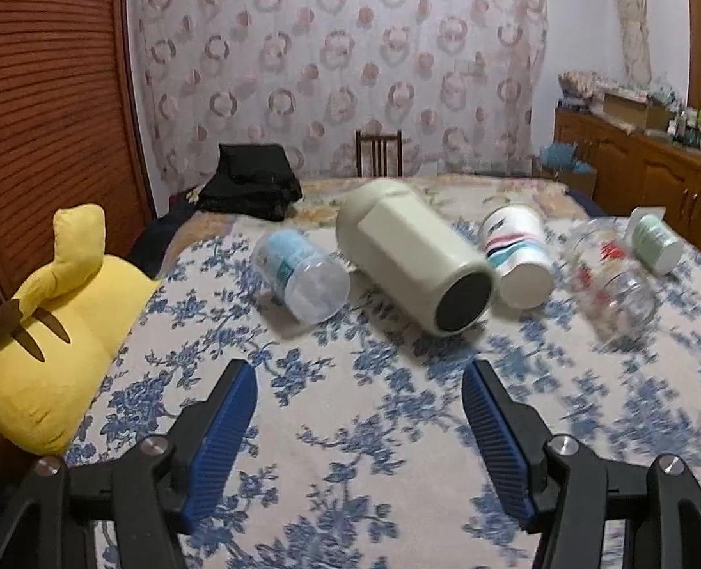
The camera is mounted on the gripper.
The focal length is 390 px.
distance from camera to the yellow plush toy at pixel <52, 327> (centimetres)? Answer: 45.2 cm
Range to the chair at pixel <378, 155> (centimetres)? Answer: 205.1 cm
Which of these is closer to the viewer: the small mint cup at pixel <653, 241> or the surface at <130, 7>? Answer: The small mint cup at pixel <653, 241>
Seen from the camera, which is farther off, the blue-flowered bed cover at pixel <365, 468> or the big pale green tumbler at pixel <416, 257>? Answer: The big pale green tumbler
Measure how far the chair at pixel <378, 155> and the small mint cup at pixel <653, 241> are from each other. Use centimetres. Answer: 184.8 cm
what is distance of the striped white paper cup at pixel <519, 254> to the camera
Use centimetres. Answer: 29.7 cm
